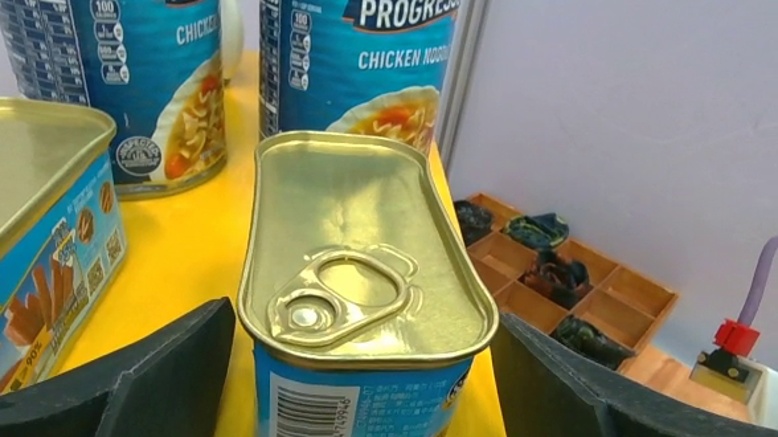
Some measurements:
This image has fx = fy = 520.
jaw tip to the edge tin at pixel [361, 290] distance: 3.9 centimetres
